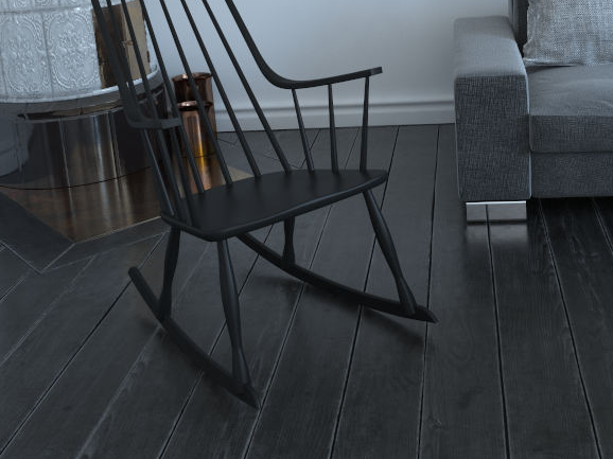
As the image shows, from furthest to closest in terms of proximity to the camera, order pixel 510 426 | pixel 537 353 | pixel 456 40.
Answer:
pixel 456 40
pixel 537 353
pixel 510 426

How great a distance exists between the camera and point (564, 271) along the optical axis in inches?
102

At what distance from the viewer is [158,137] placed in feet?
6.95

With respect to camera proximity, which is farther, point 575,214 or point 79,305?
point 575,214

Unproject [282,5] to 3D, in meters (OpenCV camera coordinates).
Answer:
(-0.11, -0.95, 3.92)

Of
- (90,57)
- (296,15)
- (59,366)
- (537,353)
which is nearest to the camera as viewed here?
(537,353)

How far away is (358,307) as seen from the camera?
2508 mm

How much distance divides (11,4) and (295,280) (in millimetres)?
1587

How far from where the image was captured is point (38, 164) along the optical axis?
3.60 metres

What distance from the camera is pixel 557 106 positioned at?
9.12 ft

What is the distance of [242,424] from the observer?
208cm

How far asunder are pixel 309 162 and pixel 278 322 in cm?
42

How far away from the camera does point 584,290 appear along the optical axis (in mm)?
2474

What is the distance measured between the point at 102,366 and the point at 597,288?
4.17 feet

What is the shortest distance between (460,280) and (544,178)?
0.49m

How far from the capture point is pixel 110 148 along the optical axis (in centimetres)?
363

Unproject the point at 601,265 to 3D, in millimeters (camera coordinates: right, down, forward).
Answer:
(819, 100, 2601)

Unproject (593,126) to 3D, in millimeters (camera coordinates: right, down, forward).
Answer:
(854, -301, 2733)

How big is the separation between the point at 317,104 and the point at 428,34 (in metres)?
0.57

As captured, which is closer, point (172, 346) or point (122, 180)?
point (172, 346)

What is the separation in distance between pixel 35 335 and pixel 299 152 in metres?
1.54

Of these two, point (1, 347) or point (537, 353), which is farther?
point (1, 347)

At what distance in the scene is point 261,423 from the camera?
2072mm
